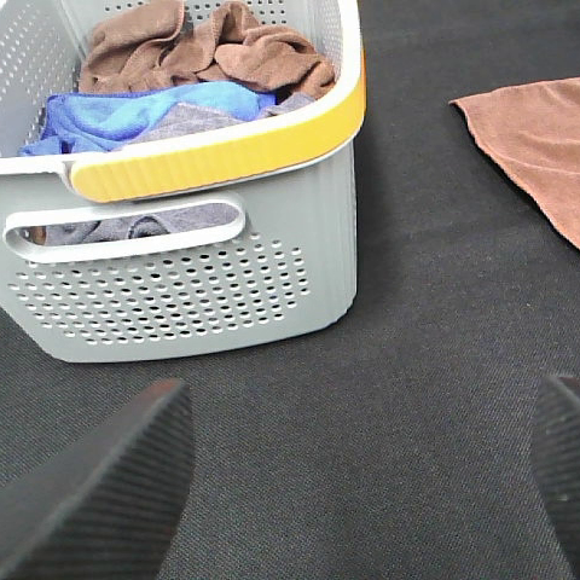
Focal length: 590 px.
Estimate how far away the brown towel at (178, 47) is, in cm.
55.3
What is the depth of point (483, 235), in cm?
47.6
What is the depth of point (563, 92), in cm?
58.9
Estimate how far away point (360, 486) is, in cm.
35.1
